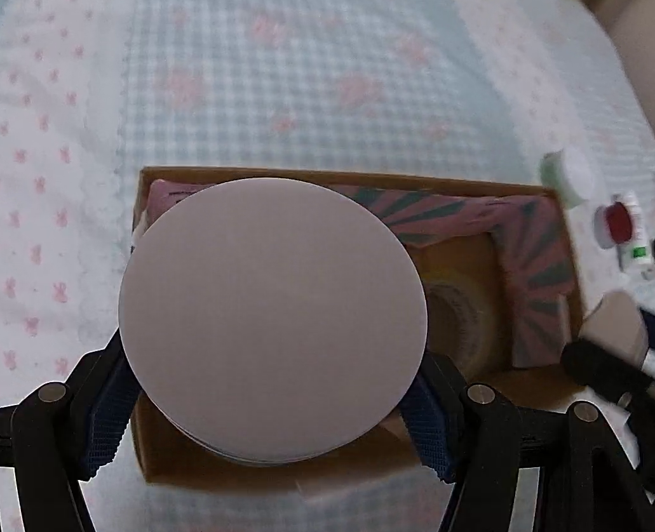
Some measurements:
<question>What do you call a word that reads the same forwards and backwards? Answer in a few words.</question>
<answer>A palindrome.</answer>
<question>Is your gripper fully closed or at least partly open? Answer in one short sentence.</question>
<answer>My gripper is at least partly open, with its fingers apart on either side of a large pale object.</answer>
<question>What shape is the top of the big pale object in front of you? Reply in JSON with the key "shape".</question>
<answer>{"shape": "round"}</answer>
<question>What's the straight distance from the surface at column 61, row 350 over to the broad white lid at column 273, row 320?</question>
<answer>245 millimetres</answer>
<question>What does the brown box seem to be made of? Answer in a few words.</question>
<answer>It looks like cardboard.</answer>
